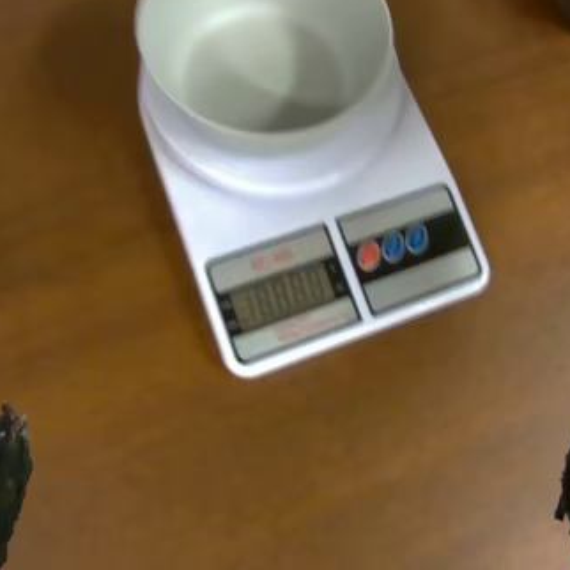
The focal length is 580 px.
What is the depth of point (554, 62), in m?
0.385
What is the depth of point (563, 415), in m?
0.312
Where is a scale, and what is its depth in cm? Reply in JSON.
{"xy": [335, 250], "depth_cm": 30.8}
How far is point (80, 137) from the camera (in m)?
0.336
